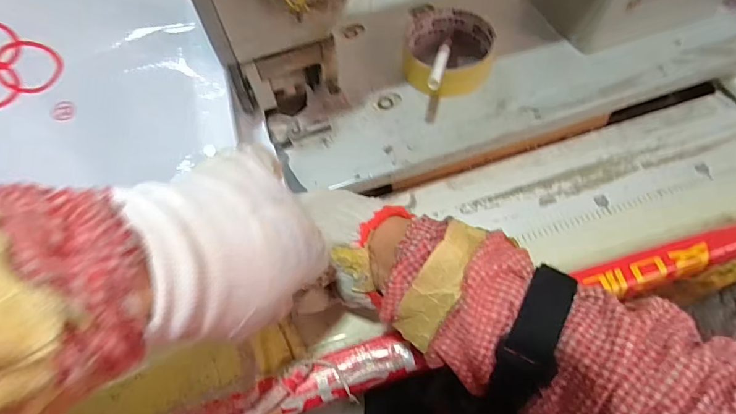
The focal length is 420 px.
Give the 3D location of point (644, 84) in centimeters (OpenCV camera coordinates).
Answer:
(24.0, -10.7, 37.1)

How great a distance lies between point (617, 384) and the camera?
7.73 inches

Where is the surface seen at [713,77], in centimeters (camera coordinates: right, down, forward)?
(31.7, -11.9, 39.6)

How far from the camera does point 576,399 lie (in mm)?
204

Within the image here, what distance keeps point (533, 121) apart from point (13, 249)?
0.351 meters

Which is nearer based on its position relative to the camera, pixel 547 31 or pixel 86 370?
pixel 86 370

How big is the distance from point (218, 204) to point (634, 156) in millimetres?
393

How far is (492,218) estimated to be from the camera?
1.228 ft

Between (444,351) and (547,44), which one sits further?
(547,44)

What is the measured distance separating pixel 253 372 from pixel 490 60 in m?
0.330

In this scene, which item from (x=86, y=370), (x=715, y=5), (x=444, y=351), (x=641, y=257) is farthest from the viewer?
(x=715, y=5)

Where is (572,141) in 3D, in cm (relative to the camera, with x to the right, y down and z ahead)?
(19.8, -6.3, 41.2)

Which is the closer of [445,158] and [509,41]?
[445,158]

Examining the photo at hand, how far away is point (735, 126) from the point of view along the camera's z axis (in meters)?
0.415

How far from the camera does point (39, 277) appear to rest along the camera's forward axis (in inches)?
4.08

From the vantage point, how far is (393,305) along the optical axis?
9.79 inches

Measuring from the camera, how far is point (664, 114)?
426 millimetres

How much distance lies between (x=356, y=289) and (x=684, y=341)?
0.547 ft

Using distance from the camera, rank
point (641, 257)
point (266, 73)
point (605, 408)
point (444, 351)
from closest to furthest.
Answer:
point (605, 408) → point (444, 351) → point (266, 73) → point (641, 257)

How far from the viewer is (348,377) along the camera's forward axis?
0.311m

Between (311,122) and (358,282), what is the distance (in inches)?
6.40

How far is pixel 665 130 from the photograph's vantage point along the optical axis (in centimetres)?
41.5
